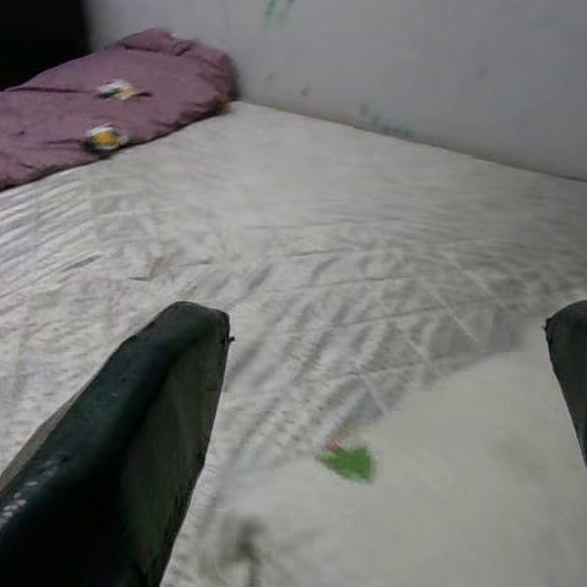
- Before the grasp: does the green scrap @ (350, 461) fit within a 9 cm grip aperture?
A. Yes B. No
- A
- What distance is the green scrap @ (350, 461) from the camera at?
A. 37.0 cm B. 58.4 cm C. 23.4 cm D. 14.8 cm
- A
